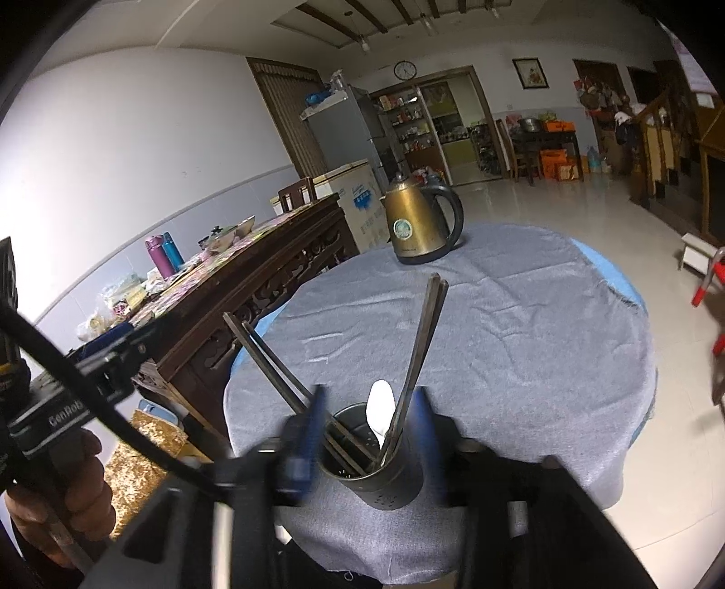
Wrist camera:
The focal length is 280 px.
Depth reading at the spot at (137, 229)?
Somewhere near 1093 mm.
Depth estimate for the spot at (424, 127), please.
Roughly 3749 mm.
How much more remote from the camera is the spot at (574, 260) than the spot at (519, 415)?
177 mm.
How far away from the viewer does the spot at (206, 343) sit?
575 mm, roughly.
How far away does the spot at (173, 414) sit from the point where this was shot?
I'd estimate 886 mm.
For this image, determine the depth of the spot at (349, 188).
Approximately 2028 mm.
